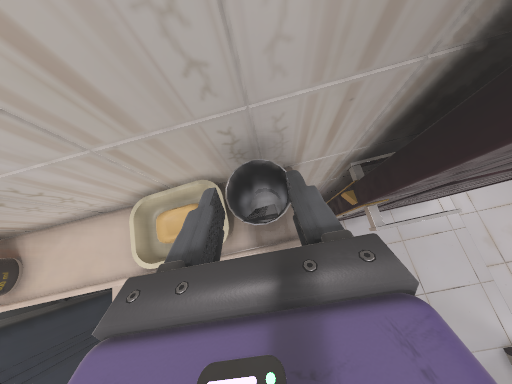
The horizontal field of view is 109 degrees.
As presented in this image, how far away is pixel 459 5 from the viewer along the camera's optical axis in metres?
0.11

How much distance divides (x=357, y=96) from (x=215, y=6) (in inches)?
5.72

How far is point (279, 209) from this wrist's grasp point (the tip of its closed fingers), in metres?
0.13

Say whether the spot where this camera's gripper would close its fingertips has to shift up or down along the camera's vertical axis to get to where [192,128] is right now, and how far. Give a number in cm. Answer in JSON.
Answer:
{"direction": "up", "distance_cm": 6.0}

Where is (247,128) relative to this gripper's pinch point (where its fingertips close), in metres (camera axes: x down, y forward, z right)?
(-0.066, 0.032, -0.007)

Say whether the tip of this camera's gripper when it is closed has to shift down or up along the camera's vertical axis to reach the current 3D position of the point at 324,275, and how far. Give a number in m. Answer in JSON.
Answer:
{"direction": "down", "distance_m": 0.023}

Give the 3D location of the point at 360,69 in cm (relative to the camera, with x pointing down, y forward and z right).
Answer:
(-9.7, 14.4, 8.3)

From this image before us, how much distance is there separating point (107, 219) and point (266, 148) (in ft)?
0.99

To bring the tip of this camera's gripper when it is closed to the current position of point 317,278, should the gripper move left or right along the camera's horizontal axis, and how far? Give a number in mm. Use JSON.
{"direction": "right", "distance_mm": 20}

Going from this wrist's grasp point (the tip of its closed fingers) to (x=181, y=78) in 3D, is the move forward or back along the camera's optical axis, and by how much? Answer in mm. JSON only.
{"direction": "back", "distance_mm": 34}

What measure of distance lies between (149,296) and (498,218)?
5.927 feet

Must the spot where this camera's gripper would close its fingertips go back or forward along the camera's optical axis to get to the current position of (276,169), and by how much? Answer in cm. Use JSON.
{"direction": "forward", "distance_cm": 5.0}

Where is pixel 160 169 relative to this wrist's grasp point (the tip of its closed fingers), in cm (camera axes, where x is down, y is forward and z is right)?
(-2.9, 7.3, -11.7)

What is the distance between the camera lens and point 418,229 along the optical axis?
3.694 feet

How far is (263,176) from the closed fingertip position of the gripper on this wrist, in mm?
87

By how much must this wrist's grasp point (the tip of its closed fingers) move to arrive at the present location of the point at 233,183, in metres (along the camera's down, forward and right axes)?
(-0.011, 0.055, -0.024)

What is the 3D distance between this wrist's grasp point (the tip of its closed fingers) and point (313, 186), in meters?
0.05

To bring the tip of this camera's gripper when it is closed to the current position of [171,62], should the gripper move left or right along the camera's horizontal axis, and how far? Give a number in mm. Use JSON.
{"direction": "left", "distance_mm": 49}

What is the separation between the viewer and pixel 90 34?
8.8 centimetres

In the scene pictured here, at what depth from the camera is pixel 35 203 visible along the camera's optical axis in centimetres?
24.0
